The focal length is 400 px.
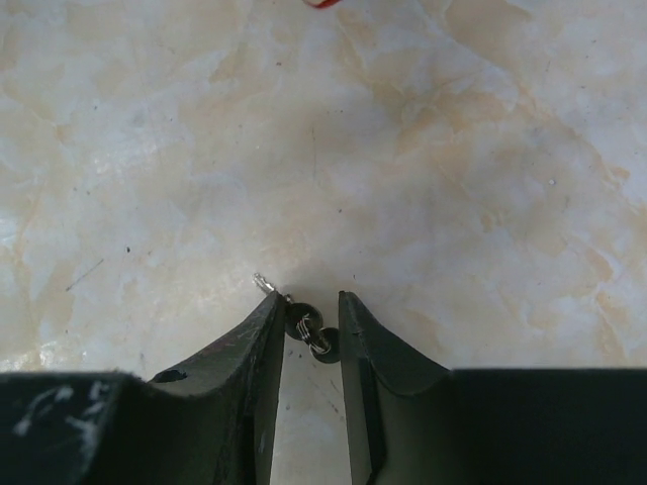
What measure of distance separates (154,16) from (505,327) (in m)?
0.185

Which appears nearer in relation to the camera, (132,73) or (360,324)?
(360,324)

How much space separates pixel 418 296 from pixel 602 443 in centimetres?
12.1

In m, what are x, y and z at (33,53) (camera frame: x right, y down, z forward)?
(-0.118, -0.079, 0.160)

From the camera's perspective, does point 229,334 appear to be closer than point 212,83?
Yes

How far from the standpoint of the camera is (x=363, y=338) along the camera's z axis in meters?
0.097

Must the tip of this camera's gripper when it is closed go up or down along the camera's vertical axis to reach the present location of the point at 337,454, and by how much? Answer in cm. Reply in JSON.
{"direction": "down", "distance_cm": 6.0}

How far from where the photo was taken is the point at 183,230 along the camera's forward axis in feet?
0.511

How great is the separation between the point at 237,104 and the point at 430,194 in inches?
3.28

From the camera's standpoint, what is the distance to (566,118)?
15.0 centimetres

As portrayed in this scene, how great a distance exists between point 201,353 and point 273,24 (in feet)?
0.427

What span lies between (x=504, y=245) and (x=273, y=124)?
3.96 inches

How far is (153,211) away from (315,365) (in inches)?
3.46

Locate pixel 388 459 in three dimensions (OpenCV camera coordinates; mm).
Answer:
(10, 34, 62)

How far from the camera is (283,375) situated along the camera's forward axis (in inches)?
6.04

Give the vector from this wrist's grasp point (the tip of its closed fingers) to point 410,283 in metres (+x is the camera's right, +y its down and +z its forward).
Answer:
(0.037, -0.006, 0.003)

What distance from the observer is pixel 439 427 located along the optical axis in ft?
0.138

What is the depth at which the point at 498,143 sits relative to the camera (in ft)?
0.495

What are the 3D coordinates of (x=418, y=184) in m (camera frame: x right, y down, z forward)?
(0.036, -0.024, 0.152)

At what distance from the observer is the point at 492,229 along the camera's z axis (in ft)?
0.494

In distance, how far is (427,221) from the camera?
0.152m

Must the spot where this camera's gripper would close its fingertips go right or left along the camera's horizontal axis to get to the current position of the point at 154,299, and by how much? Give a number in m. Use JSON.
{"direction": "left", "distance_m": 0.063}

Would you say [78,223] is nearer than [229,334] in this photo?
No

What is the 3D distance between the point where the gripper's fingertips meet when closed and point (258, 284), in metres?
0.023

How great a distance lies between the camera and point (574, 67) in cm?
15.0
